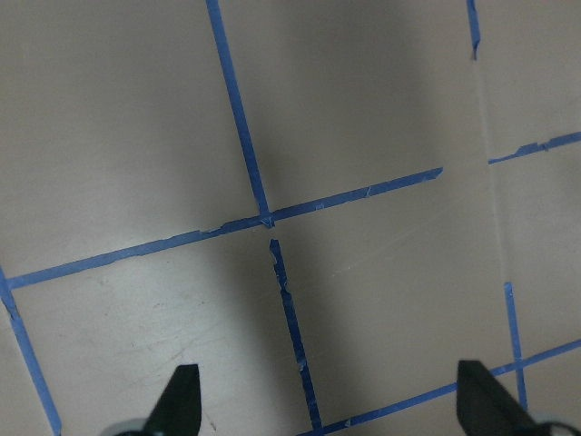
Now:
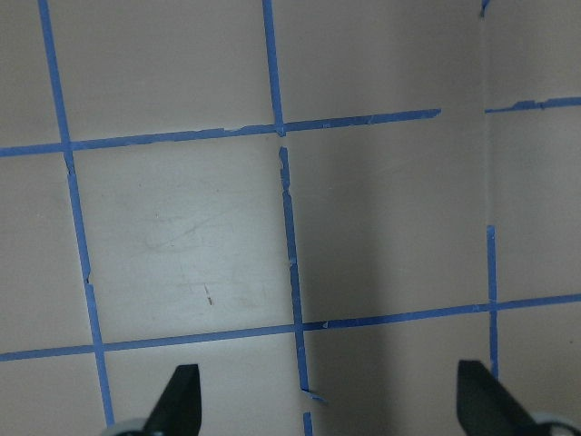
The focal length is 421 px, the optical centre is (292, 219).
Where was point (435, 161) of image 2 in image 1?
[443, 225]
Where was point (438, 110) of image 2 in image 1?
[440, 169]
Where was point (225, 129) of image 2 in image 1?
[202, 231]
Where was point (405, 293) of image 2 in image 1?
[428, 371]
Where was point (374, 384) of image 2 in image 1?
out of view
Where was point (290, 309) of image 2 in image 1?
[306, 416]
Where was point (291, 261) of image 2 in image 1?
[301, 364]
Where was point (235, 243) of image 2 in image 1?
[233, 358]
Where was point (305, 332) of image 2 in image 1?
[326, 434]
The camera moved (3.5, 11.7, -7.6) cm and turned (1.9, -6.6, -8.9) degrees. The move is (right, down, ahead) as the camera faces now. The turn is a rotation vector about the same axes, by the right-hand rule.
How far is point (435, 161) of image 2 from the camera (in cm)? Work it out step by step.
In image 1: (443, 225)
Lens distortion: small
With the camera's turn undone = (443, 225) rotated by (-1.9, 6.6, 8.9) degrees = (496, 268)
Parallax in y = 268 - 161 = 107 px
Pixels from centre = 268 - 219 = 49 px
Depth = (focal length * move down - pixels from centre * move ahead) / parallax = (421 * 11.7 - 49 * (-7.6)) / 107 = (4925.7 - (-372.4)) / 107 = 5298.1 / 107 = 49.5 cm
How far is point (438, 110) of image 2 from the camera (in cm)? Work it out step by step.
In image 1: (440, 169)
Lens distortion: small
With the camera's turn undone = (440, 169) rotated by (-1.9, 6.6, 8.9) degrees = (502, 209)
Parallax in y = 209 - 110 = 99 px
Pixels from centre = 209 - 219 = -10 px
Depth = (focal length * move down - pixels from centre * move ahead) / parallax = (421 * 11.7 - (-10) * (-7.6)) / 99 = (4925.7 - 76) / 99 = 4849.7 / 99 = 49.0 cm
